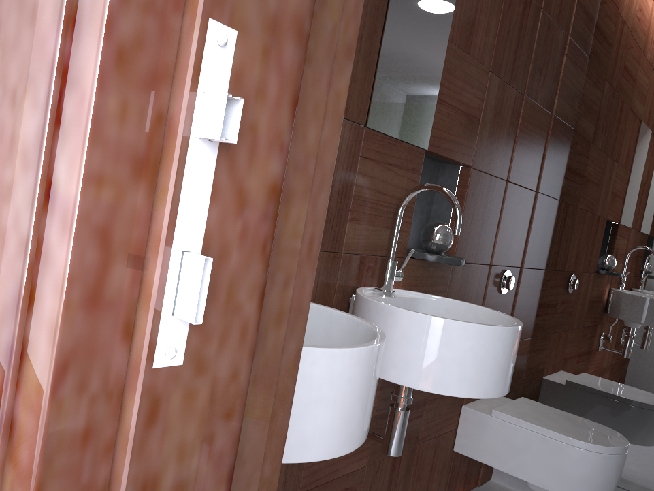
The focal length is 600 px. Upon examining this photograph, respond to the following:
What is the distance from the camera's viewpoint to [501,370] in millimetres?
1370

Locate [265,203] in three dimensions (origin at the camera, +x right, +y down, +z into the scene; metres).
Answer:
(-0.03, -0.02, 0.27)

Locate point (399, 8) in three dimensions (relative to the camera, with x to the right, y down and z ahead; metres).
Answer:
(0.18, -0.59, 1.51)

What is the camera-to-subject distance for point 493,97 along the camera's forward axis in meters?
2.03

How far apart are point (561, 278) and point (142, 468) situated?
2.70 m

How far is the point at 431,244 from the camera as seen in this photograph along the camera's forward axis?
1.83m

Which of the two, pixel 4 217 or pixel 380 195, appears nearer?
pixel 4 217

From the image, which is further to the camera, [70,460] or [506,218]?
[506,218]

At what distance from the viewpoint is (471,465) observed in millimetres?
2475

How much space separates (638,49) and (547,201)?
74 centimetres

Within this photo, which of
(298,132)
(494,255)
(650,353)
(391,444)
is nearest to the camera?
(298,132)

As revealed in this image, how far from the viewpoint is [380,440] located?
1.59 metres

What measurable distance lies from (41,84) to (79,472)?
15cm

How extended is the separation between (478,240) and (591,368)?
94 centimetres

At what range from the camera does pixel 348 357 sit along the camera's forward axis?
0.87 metres

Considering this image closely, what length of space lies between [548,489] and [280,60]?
86.1 inches

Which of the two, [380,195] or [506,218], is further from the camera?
[506,218]

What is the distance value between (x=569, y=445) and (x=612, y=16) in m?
1.82

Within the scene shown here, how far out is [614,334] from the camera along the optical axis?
256cm

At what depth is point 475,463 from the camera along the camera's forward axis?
2.51m

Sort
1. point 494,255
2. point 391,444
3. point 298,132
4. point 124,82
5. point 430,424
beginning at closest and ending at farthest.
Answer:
point 124,82, point 298,132, point 391,444, point 430,424, point 494,255

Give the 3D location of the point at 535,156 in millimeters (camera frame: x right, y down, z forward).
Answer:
(828, -352, 2412)

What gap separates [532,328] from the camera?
108 inches
